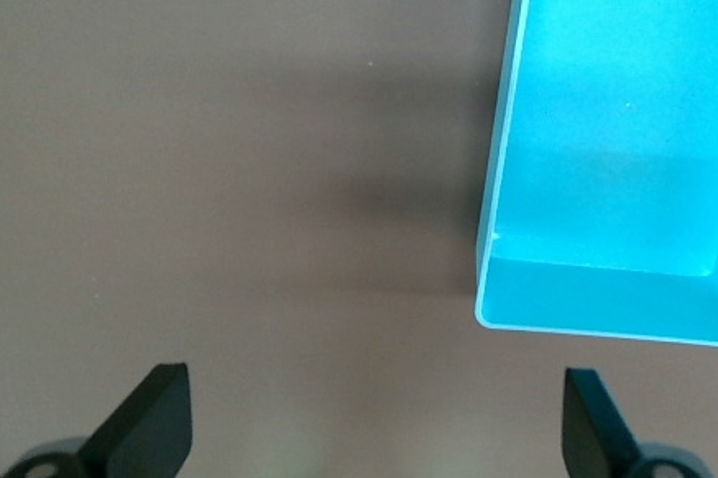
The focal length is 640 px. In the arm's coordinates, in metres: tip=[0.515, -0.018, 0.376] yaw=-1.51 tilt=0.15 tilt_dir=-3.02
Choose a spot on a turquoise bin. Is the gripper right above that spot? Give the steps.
Turquoise bin: pixel (506, 135)
Going straight down, the gripper lands at: (402, 105)
Offset right in the picture ≈ 0.074 m
Offset up in the picture ≈ -0.004 m
Picture right, in the arm's axes = (cos(yaw), sin(yaw)) = (cos(-1.51), sin(-1.51)) = (0.061, -0.998)
Picture up, in the arm's axes = (-sin(yaw), cos(yaw)) = (0.998, 0.061)
Move = offset right * picture right + offset up * picture up = 0.074 * (0.061, -0.998) + (-0.004) * (0.998, 0.061) = (0.001, -0.074) m
Target = tip + move = (0.515, -0.018) + (0.001, -0.074) = (0.516, -0.092) m
Distance to move = sqrt(0.001^2 + (-0.074)^2) = 0.074 m
Lined up (within 0.02 m)? 0.074 >= 0.02, so no
